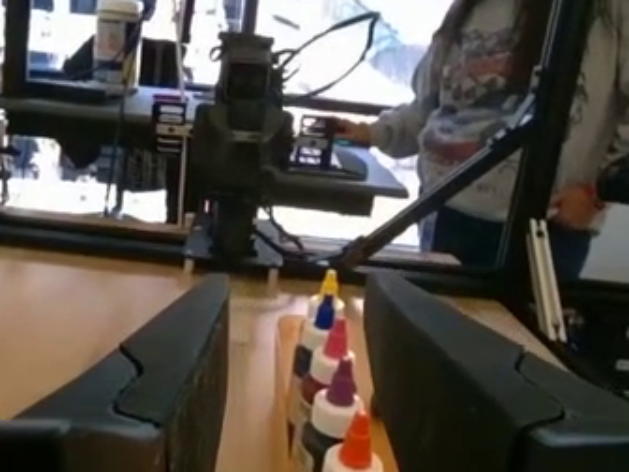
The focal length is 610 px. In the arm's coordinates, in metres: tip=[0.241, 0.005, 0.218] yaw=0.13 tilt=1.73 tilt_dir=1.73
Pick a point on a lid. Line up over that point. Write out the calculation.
Lid: pixel (354, 471)
Going straight down, the gripper lands: below the image
Gap right in the image ≈ 0.063 m
Gap up in the image ≈ 0.139 m
Image right, in the arm's axes = (cos(yaw), sin(yaw)) = (cos(0.13), sin(0.13)) = (0.992, 0.130)
Image up, in the arm's axes = (-sin(yaw), cos(yaw)) = (-0.130, 0.992)
Move = gap right × image right + gap up × image up = 0.063 × (0.992, 0.130) + 0.139 × (-0.130, 0.992) = (0.044, 0.146) m
Goal = tip + move = (0.241, 0.005) + (0.044, 0.146) = (0.285, 0.151) m
Length of the move = √(0.044² + 0.146²) = 0.152 m
Lined up already (within 0.02 m)? 0.152 ≥ 0.02, so no
